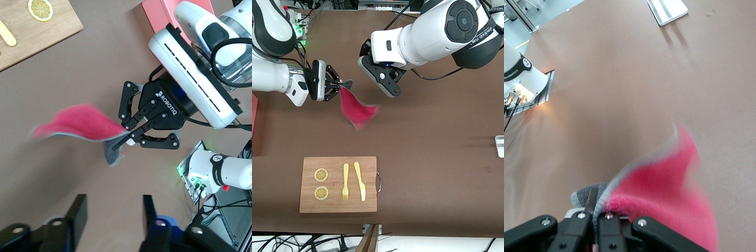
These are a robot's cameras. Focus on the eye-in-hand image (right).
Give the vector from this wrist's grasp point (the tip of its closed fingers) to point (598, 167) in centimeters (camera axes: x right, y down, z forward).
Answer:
(-5.7, 4.5, 35.1)

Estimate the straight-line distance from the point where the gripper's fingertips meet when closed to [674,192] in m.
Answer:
0.068

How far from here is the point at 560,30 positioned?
42.86 inches

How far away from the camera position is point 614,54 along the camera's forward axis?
0.759 m

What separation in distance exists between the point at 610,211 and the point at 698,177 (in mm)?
331

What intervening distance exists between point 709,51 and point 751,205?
0.411 meters

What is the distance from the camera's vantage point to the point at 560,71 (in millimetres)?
847

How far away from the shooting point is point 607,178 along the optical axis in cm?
48.6

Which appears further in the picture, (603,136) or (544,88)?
(544,88)

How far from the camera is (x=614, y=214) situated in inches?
4.63

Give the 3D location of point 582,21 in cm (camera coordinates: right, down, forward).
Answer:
(-25.0, -54.2, 103.7)

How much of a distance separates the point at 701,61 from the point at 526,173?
23.89 inches

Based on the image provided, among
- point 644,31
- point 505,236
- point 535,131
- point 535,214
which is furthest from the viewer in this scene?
point 644,31

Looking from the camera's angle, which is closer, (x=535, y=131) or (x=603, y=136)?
(x=603, y=136)

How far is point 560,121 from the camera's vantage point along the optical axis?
0.672 metres

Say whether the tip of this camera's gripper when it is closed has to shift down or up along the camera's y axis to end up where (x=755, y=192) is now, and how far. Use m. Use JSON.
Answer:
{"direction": "down", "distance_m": 0.055}

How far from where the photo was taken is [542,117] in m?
0.720

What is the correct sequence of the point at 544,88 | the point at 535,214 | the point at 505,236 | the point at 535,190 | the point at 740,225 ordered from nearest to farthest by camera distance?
1. the point at 505,236
2. the point at 740,225
3. the point at 535,214
4. the point at 535,190
5. the point at 544,88

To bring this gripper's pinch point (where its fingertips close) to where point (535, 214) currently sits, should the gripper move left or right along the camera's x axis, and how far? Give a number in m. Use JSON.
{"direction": "left", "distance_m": 0.222}

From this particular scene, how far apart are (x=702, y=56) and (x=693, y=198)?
0.393 m

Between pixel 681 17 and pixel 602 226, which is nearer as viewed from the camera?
pixel 602 226

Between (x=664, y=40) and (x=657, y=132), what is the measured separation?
357 mm

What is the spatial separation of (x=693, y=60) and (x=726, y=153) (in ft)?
0.967

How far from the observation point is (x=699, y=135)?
1.511ft

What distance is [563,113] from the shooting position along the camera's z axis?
2.249ft

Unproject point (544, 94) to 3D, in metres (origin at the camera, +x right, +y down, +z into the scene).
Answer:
(-0.345, -0.126, 0.798)

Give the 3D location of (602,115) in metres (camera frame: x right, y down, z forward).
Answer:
(-0.084, -0.032, 0.610)
